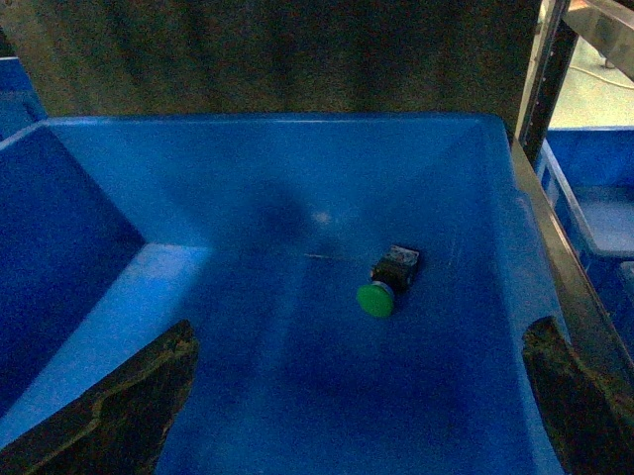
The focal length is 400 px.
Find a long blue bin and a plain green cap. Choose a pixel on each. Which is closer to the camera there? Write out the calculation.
Long blue bin: at (263, 217), depth ≈ 41.6 cm
Plain green cap: at (374, 301), depth ≈ 35.5 cm
Compare the depths: 35.5 < 41.6
Closer to the camera: plain green cap
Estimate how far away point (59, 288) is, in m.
0.435
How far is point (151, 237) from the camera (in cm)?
48.6
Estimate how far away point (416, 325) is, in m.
0.353
